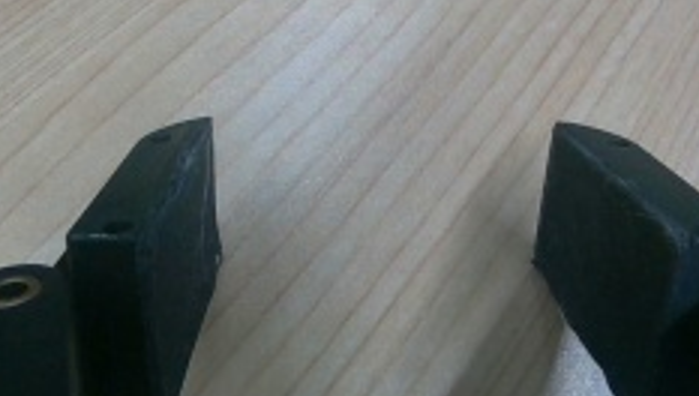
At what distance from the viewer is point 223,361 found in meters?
0.100

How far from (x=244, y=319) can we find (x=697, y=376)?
0.062m

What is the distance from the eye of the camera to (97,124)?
11.6cm

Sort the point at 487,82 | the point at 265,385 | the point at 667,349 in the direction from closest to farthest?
the point at 667,349, the point at 265,385, the point at 487,82

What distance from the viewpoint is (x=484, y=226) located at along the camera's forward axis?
4.38 inches

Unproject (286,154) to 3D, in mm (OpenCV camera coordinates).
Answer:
(-11, -8, 115)

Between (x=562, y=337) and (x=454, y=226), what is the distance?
24mm

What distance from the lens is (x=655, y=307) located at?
0.215 feet

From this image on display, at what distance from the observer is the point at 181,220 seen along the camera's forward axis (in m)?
0.078

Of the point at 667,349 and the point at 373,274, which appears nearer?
the point at 667,349

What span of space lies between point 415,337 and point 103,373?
0.049 metres

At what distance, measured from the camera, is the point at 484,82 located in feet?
0.407

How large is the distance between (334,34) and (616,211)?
0.235ft

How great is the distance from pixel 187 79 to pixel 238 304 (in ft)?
0.148

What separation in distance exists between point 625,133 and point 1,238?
0.110 m

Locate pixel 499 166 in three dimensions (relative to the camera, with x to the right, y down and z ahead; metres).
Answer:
(0.026, -0.006, 0.116)

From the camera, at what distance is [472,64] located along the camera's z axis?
0.126 meters

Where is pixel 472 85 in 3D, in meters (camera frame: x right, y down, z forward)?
(0.023, -0.021, 0.123)

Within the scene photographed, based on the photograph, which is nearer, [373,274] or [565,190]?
[565,190]

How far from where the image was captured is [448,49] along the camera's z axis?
127 mm

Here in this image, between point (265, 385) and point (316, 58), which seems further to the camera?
point (316, 58)

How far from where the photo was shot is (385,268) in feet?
0.352

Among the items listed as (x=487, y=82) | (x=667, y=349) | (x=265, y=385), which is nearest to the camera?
(x=667, y=349)
